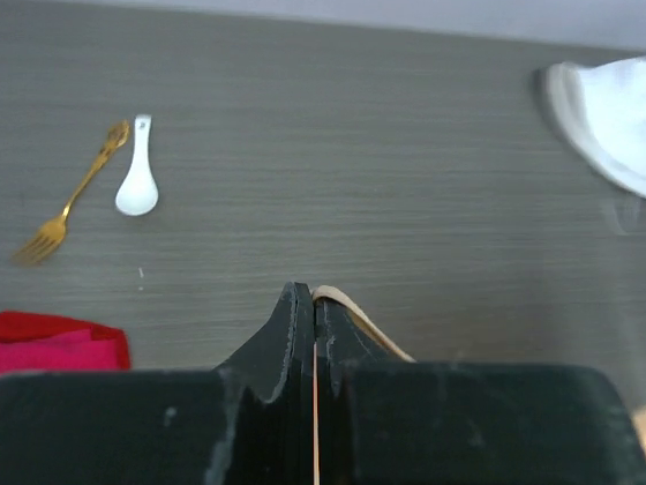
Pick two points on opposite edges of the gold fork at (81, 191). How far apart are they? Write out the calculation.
Physical span ~ 18.3 cm
Edge pixels: (25, 265), (129, 129)
Span in pixels = sqrt((129 - 25)**2 + (265 - 129)**2) = 171 px
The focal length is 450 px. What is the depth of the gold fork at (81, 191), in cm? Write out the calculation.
Distance = focal length * physical span / span in pixels = 450 * 18.3 / 171 = 48.2 cm
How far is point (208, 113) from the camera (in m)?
0.55
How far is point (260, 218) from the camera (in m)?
0.52
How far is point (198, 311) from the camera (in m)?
0.48
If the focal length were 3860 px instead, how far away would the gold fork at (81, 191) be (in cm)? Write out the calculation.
Distance = focal length * physical span / span in pixels = 3860 * 18.3 / 171 = 413.1 cm
